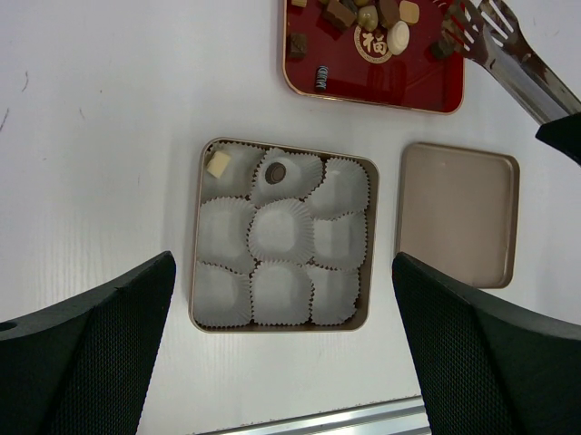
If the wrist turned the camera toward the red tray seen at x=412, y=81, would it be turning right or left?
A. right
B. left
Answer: A
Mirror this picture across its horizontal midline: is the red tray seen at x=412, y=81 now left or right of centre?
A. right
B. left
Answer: A
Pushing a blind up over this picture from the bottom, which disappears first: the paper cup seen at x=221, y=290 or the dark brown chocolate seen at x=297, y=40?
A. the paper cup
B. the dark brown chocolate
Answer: A
